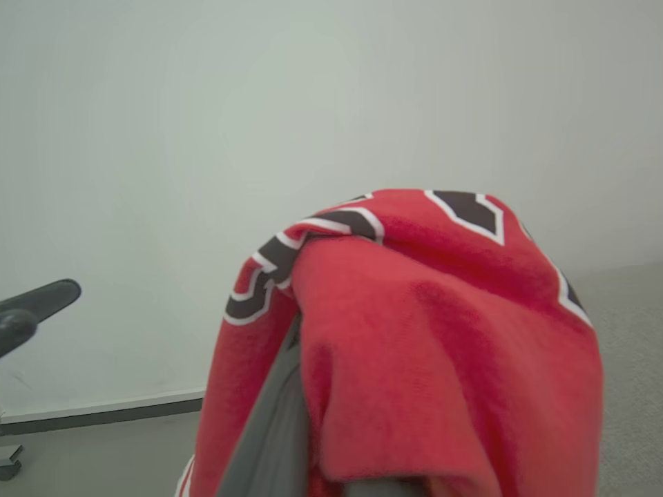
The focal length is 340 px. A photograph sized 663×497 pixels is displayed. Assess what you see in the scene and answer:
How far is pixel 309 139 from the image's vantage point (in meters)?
0.632

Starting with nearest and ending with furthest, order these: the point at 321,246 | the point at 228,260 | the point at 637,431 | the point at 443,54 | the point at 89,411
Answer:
the point at 321,246
the point at 637,431
the point at 443,54
the point at 228,260
the point at 89,411

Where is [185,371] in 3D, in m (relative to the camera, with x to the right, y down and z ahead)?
(-0.352, 0.297, 0.787)

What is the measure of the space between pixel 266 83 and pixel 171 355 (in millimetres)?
624

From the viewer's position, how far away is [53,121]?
0.618 m

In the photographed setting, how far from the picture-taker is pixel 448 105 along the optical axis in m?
0.615

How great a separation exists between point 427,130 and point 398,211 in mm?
593

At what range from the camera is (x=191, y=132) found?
62.7 cm

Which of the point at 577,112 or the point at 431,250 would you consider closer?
the point at 431,250

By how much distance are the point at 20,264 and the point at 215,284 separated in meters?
0.416

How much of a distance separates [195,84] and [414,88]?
38.0 cm

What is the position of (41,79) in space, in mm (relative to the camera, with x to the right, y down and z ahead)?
(-512, -298, 597)

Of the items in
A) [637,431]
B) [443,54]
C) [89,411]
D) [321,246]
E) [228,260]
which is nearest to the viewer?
[321,246]

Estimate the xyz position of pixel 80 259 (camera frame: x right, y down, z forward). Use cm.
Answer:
(-52.5, 2.4, 69.7)

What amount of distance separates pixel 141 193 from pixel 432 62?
0.584 metres

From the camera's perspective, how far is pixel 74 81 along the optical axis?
0.599 metres

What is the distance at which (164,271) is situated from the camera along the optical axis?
0.707m

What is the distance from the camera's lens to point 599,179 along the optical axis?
0.652 metres

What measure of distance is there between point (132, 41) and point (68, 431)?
0.932m

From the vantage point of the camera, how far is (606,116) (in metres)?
0.617

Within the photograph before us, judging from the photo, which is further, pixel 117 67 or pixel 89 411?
pixel 89 411

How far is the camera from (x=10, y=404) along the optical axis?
31.89 inches

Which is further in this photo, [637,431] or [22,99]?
[22,99]
